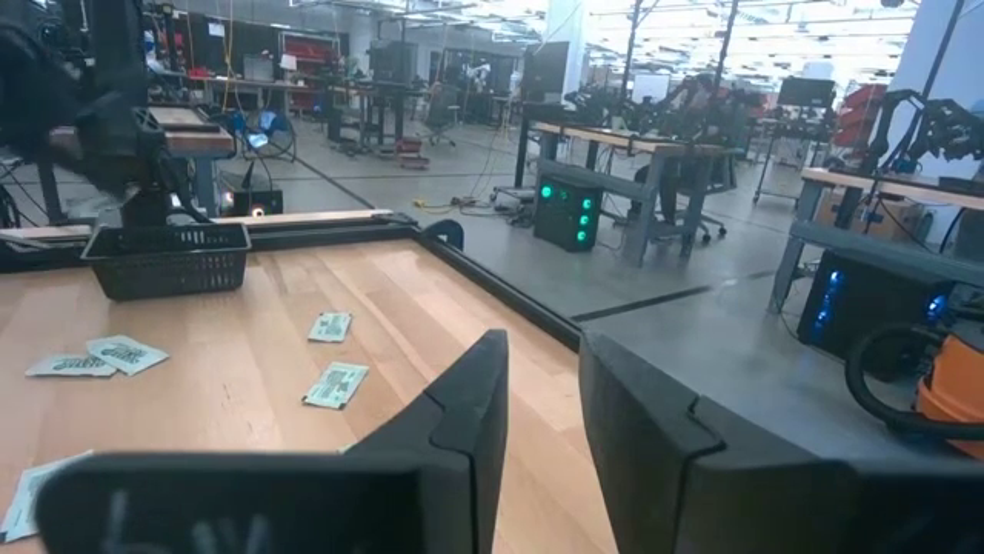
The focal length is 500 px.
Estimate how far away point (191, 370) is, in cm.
42.4
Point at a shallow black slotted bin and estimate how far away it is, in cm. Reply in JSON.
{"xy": [156, 262], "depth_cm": 51.8}
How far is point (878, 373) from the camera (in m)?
2.323
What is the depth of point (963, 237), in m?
2.375
